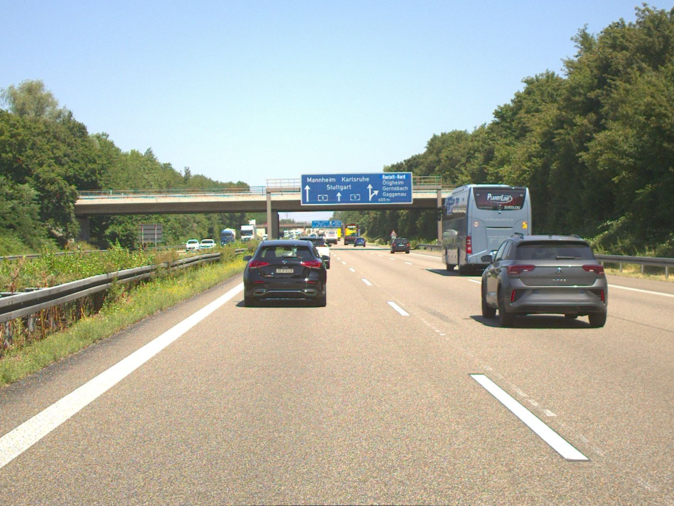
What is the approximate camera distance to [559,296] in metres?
22.3

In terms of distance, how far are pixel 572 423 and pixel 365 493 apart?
12.4ft

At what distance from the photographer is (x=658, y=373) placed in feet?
53.4

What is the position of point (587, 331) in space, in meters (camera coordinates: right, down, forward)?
(4.09, 1.27, 23.59)

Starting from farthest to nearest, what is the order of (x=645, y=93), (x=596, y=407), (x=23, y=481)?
1. (x=645, y=93)
2. (x=596, y=407)
3. (x=23, y=481)

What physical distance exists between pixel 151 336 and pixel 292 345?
2661mm

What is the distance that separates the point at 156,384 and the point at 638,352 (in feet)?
24.5

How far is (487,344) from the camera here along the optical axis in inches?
808

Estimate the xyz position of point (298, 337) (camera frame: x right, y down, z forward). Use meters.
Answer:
(-0.58, 1.27, 21.70)

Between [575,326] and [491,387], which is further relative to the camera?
[575,326]

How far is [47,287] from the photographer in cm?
2204

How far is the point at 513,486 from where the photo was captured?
29.2ft

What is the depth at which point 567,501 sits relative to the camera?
332 inches

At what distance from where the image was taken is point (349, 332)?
2293 cm

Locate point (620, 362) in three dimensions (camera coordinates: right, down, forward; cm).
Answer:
(348, 134, 1773)

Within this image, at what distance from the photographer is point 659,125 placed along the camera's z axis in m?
69.3

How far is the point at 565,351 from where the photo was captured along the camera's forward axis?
19.4 metres

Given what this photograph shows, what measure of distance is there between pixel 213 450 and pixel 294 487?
157 cm

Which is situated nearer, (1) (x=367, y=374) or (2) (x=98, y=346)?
(1) (x=367, y=374)

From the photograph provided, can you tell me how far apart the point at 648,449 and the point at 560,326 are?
14687mm

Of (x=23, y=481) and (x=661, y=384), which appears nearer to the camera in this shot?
(x=23, y=481)

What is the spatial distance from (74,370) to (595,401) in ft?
20.1

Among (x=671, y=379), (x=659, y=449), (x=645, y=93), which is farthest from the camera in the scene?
(x=645, y=93)
